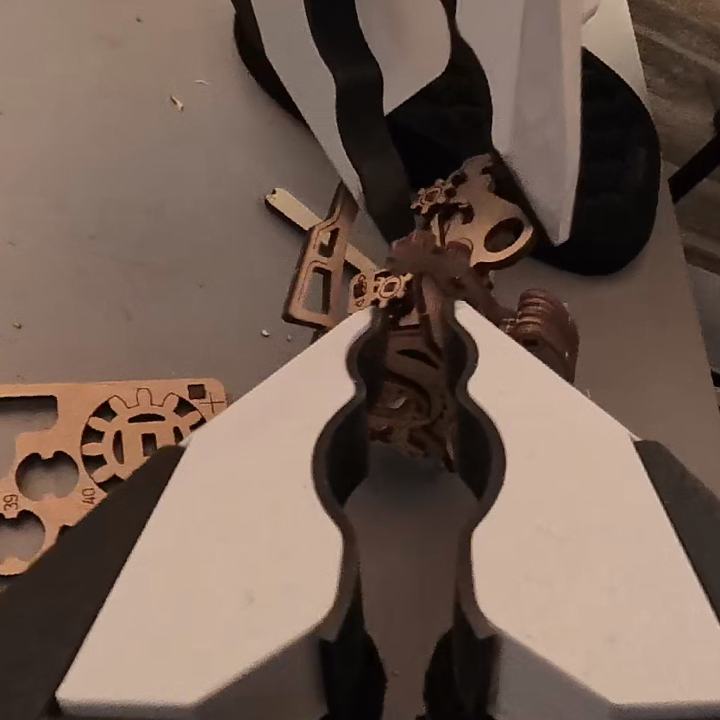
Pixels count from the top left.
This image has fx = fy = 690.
Which has the larger distance to the camera, point column 688, row 129 or point column 659, row 348? point column 688, row 129
Is point column 492, row 29 nearer to the point the photo was taken from than point column 200, row 308? Reply YES or NO. YES
Which one is less deep in the scene, point column 466, row 604 or point column 540, row 125? point column 466, row 604
Looking at this photo, what's the depth of point column 418, row 551, in inches? Digits only. 8
Say how far point column 200, row 308 is from point column 466, row 604. Use inches. Digits only. 6
